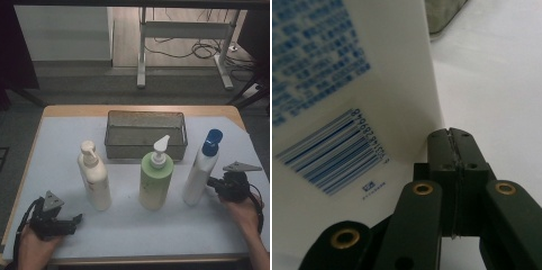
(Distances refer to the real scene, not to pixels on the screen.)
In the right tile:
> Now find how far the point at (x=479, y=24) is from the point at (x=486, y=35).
0.015 m
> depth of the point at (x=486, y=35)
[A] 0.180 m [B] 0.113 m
A
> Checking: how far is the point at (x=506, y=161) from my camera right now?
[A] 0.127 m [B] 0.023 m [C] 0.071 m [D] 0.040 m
A
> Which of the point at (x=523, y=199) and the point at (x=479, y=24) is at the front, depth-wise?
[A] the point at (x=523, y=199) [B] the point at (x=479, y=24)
A
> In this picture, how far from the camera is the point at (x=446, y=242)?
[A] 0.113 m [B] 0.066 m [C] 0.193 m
A
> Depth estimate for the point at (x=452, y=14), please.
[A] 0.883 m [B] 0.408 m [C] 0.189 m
C
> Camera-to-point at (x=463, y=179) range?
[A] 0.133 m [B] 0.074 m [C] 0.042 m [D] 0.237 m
B
